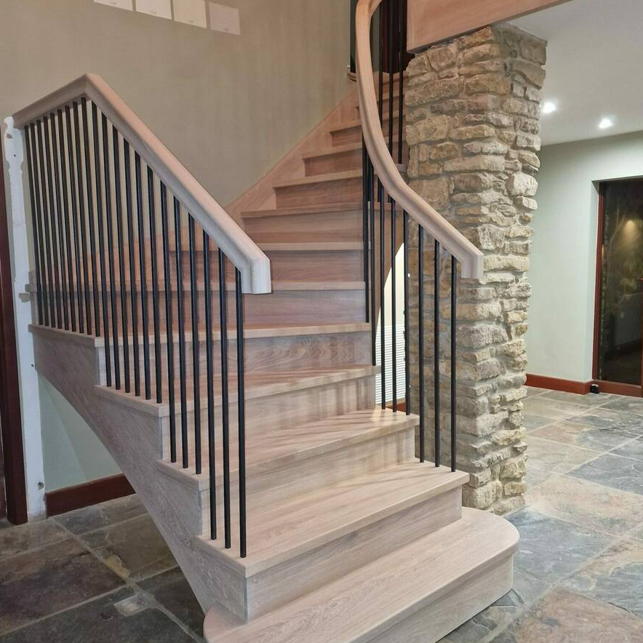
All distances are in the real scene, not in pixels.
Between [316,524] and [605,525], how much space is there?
5.67ft

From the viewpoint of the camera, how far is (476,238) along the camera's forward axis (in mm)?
2827

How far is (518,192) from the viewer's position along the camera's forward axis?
9.73ft

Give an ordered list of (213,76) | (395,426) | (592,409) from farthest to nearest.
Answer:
(592,409)
(213,76)
(395,426)

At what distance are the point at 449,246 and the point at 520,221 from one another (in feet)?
2.83

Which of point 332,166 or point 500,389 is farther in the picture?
point 332,166

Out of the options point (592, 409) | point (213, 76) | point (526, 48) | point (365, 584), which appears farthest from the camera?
point (592, 409)

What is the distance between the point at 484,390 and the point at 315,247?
1052 millimetres

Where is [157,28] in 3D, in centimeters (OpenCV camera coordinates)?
(-88, -158, 339)

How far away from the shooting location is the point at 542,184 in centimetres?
582

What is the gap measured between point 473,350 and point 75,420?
2059 millimetres

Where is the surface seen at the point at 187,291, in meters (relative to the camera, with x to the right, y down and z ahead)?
(-0.59, -0.13, 2.75)

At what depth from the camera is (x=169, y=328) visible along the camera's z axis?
2.07 metres

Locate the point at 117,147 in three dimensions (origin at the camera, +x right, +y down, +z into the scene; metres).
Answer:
(-0.73, -0.62, 2.23)

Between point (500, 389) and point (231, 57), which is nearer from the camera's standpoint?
point (500, 389)

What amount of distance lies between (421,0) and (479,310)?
152 cm

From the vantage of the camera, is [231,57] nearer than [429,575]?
No

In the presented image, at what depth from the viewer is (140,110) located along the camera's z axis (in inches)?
132

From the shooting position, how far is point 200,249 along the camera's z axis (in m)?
3.33

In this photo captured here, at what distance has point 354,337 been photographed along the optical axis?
2.81 meters

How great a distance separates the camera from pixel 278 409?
7.87 feet

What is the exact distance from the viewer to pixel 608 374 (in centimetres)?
579

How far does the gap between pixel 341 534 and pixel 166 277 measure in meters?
0.99
